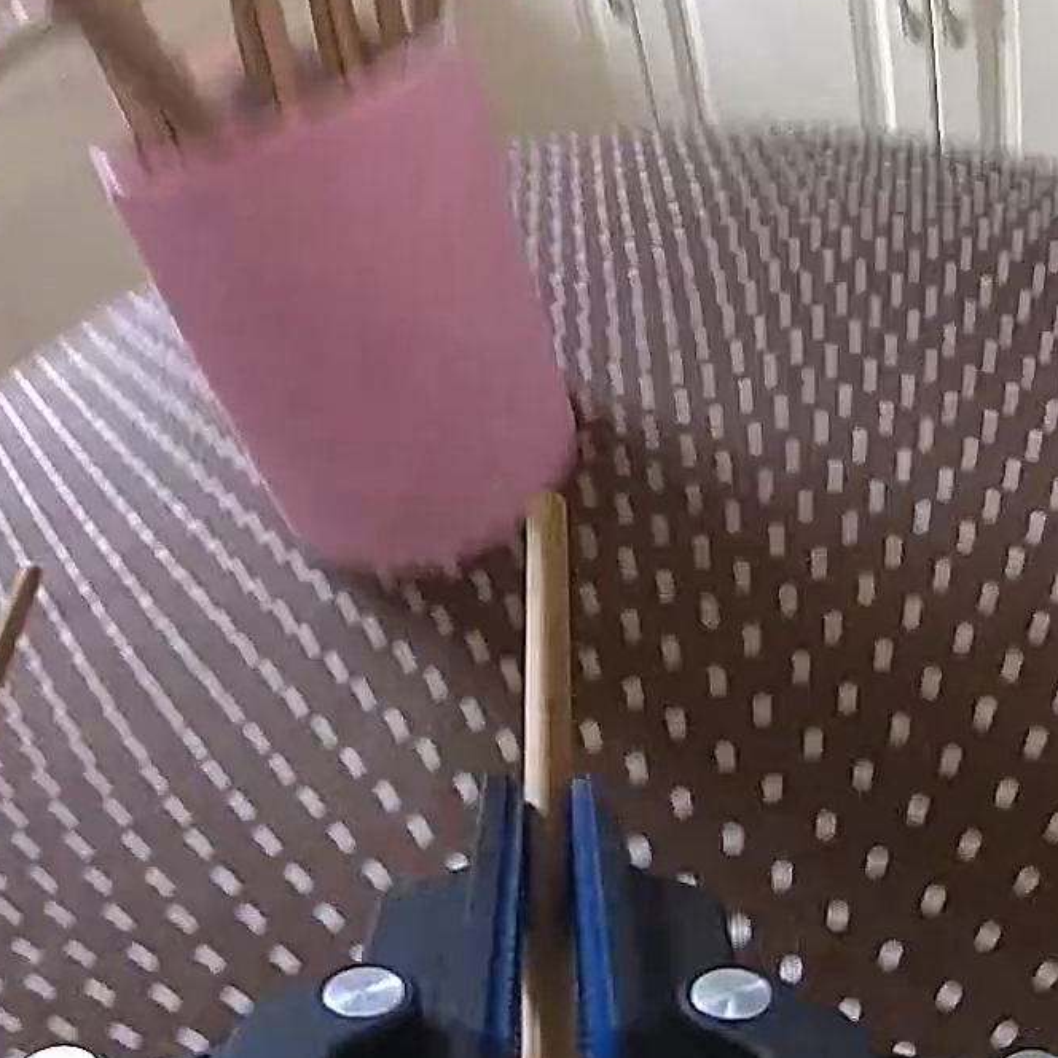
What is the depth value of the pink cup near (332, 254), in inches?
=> 6.9 inches
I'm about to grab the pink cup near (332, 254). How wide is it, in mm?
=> 75 millimeters
